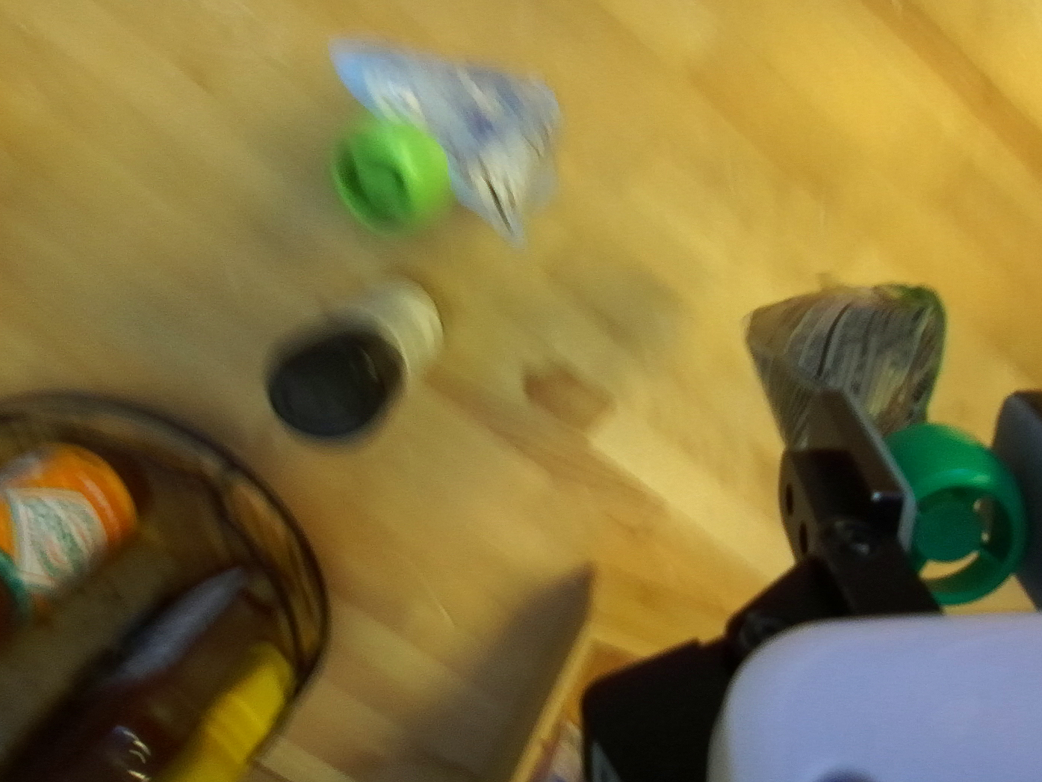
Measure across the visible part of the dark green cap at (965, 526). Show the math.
Real span ≈ 3.4 cm
Endpoints: (943, 425), (982, 597)
Span in pixels = sqrt((982 - 943)^2 + (597 - 425)^2) = 176 px
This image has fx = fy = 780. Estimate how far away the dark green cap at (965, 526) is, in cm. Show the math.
Distance = focal length * real span / span in pixels = 780 * 3.4 / 176 = 15.1 cm
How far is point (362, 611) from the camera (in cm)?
45.4
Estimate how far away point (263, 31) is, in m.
0.344
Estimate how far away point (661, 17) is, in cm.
33.6
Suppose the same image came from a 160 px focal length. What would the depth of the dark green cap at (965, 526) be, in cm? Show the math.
Distance = focal length * real span / span in pixels = 160 * 3.4 / 176 = 3.1 cm
